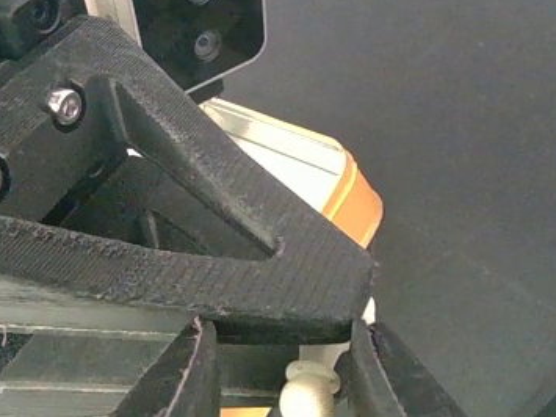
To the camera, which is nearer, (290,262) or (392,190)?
(290,262)

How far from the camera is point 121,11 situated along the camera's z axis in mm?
151

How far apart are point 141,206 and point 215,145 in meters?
0.030

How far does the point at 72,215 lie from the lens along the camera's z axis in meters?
0.128

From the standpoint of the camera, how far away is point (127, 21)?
0.497 feet

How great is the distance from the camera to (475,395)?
28.7 centimetres

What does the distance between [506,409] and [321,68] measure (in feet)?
0.833

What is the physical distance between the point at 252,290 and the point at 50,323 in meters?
0.032

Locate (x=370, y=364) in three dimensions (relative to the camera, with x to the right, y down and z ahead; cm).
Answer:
(1.2, 1.9, 8.0)

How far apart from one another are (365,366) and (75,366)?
0.184ft

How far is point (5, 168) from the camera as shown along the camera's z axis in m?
0.106

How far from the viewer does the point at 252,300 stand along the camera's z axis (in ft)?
0.318

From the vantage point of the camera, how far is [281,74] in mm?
452

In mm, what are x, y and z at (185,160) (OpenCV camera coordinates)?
(-17, -9, 113)

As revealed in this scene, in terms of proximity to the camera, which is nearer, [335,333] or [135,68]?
[335,333]

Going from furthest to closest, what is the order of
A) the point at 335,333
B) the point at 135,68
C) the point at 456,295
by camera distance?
the point at 456,295
the point at 135,68
the point at 335,333

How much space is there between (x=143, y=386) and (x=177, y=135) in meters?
0.054

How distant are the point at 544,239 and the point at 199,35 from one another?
21.5cm

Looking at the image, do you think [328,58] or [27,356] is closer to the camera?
[27,356]

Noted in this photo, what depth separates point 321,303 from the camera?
0.100 m

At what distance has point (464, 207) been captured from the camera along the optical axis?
1.092 feet

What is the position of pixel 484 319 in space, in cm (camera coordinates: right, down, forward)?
(9.9, 5.2, 30.1)

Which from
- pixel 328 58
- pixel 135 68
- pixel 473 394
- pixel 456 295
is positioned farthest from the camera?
pixel 328 58
